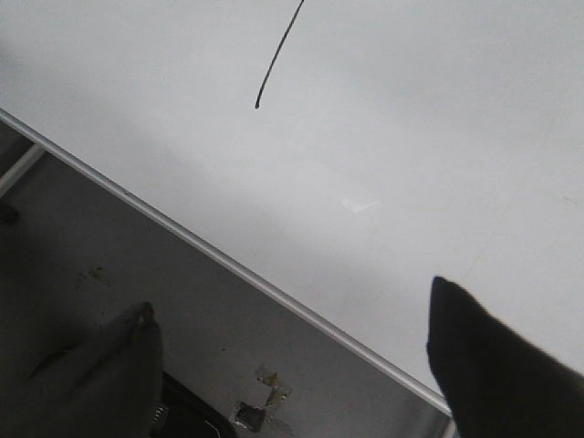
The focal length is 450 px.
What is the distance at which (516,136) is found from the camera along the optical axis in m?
0.311

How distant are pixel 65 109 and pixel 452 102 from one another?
42.4cm

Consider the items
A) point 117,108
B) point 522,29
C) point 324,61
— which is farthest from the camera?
point 117,108

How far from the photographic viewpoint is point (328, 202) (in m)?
0.413

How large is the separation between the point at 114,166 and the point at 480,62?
40.5 centimetres

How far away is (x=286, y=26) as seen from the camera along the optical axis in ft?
1.159

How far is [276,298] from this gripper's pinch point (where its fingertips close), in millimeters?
389

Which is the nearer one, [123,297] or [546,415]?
[546,415]

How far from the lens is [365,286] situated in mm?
440

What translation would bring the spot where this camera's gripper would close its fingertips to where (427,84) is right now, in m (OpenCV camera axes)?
(0.096, -0.120, 0.206)

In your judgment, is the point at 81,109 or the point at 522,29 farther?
the point at 81,109

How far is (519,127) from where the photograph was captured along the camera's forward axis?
0.307 meters

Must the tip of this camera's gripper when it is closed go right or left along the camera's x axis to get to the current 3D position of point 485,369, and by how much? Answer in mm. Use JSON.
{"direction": "right", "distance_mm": 34}

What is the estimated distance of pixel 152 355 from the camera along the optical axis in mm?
106

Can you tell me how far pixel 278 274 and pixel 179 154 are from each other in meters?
0.166

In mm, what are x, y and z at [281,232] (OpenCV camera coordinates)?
(-8, 24, 458)

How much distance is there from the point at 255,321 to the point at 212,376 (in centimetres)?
17.1

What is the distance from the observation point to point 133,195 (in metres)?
0.539

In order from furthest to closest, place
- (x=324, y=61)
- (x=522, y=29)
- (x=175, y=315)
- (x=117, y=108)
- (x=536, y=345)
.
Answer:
(x=175, y=315) → (x=117, y=108) → (x=536, y=345) → (x=324, y=61) → (x=522, y=29)

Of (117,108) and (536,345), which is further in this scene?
(117,108)

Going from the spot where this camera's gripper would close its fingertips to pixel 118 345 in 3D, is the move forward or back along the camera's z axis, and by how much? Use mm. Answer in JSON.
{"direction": "back", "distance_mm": 27}

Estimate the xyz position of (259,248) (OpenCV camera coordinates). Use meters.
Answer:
(-0.032, 0.043, 0.484)

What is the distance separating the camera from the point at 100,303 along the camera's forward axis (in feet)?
3.929

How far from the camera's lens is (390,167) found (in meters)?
0.367

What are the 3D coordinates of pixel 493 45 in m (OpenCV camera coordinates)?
(0.131, -0.105, 0.291)

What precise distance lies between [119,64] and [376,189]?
282 mm

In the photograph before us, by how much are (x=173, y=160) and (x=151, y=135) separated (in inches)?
1.35
